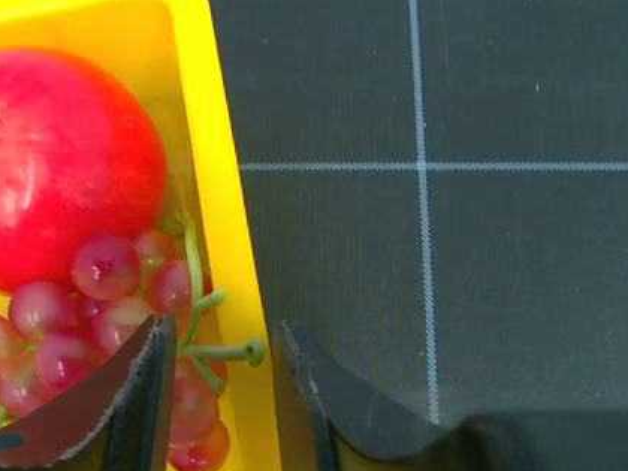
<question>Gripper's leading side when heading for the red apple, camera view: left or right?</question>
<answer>left</answer>
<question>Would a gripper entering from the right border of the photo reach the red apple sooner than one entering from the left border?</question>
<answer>no</answer>
